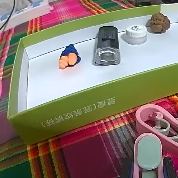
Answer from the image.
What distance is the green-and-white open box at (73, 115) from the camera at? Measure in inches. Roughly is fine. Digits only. 6
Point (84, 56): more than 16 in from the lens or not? No
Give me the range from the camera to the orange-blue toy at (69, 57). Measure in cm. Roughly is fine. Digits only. 22
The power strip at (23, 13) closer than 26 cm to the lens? No
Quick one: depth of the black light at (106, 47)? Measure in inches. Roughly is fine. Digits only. 8
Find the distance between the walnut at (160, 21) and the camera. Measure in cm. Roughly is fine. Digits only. 23
